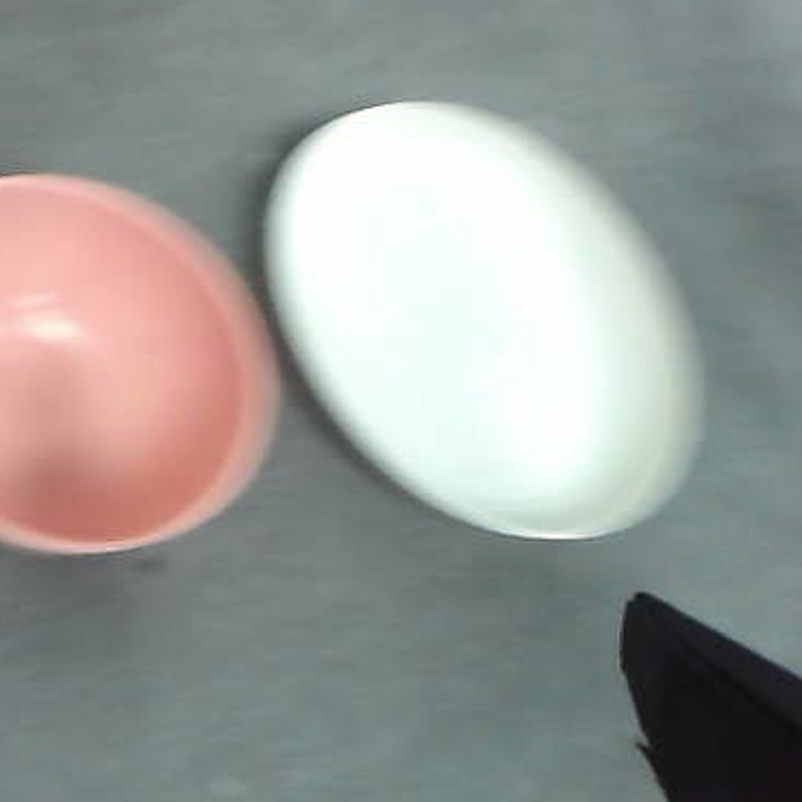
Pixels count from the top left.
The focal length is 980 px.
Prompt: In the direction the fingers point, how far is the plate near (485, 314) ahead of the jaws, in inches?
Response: 12.3

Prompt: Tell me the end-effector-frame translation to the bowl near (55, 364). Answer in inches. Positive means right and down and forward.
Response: -2.8, +1.5, +8.3

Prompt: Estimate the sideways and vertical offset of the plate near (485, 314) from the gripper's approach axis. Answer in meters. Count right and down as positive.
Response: +0.097, +0.049

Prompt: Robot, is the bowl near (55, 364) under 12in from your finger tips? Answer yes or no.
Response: Yes

